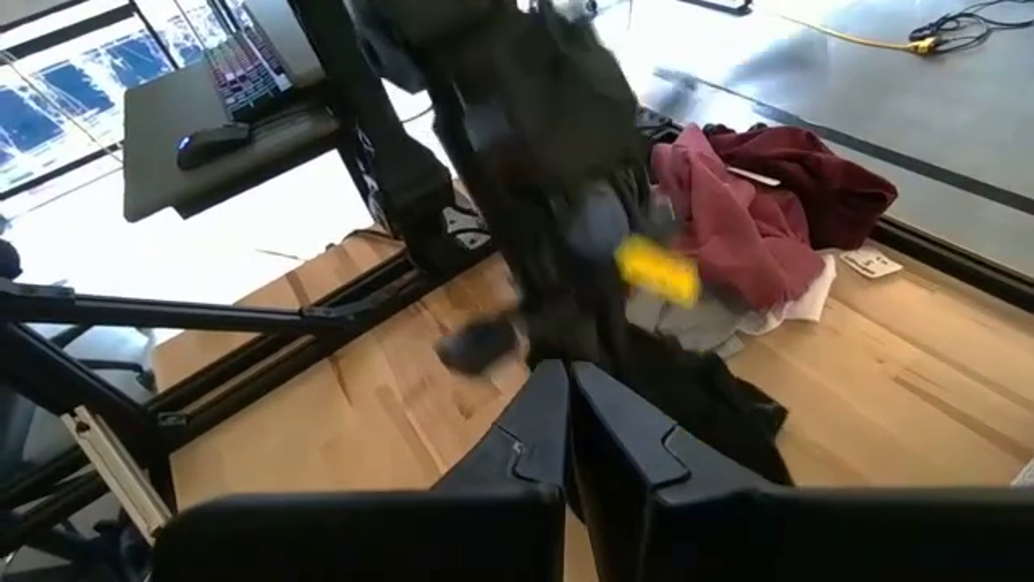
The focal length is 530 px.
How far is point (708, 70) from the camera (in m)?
2.54
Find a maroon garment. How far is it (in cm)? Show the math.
Position in the image: (845, 194)
Opposite edges: (740, 134), (872, 229)
Apparent size = √((872 - 740)² + (229 - 134)²) = 163 px
Real size ≈ 16.7 cm
Depth = focal length × real size / apparent size = 530 × 16.7 / 163 = 54.3 cm
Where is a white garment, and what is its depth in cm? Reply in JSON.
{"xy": [760, 322], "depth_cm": 49.2}
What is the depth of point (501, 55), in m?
0.21
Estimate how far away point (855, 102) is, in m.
2.12
